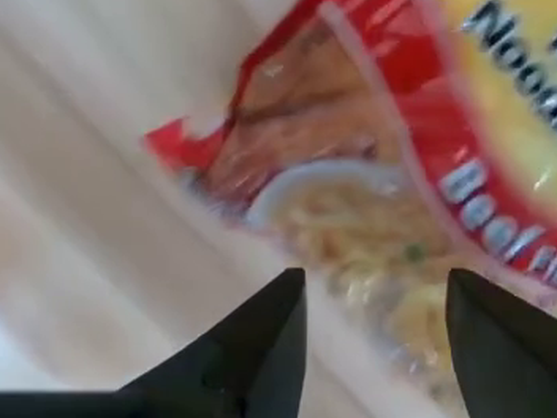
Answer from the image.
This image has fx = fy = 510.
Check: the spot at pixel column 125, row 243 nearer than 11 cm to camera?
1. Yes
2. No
2.
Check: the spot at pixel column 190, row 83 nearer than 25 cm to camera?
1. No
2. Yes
2.
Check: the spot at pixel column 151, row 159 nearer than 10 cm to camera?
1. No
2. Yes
1.
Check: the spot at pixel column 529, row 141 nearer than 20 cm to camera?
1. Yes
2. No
1.
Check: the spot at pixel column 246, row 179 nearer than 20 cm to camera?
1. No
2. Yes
2.
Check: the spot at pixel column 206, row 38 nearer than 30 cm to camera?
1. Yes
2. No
1.
